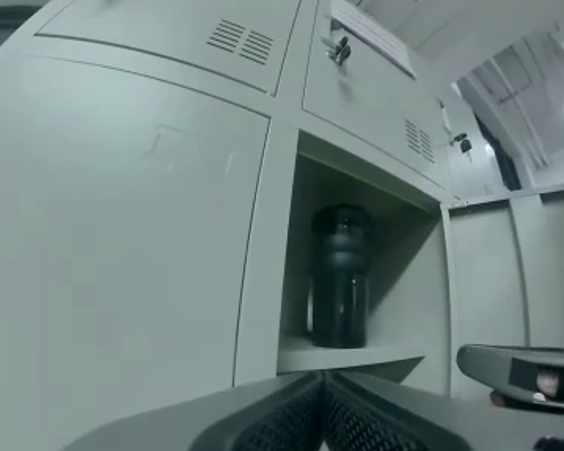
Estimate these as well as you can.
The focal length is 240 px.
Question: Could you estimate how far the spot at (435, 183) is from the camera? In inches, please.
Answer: 12.8

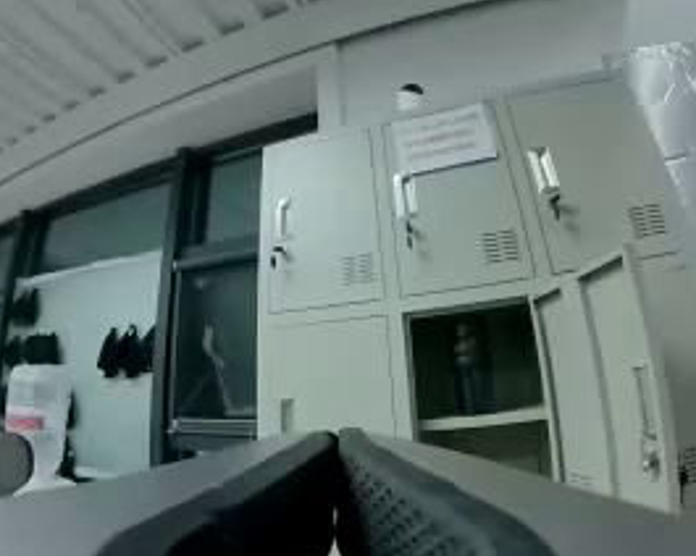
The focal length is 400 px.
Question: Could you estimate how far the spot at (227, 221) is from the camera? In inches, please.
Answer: 80.9

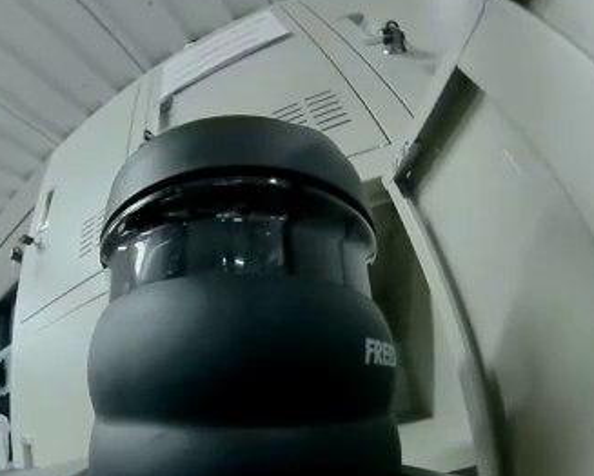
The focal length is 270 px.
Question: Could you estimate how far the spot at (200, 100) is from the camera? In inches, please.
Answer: 14.7

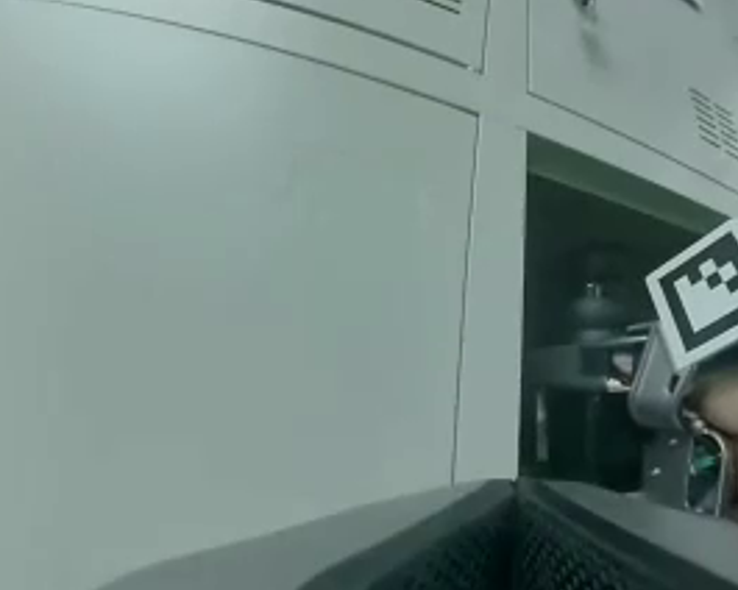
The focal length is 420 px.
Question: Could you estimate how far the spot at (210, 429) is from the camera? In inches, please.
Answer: 6.1

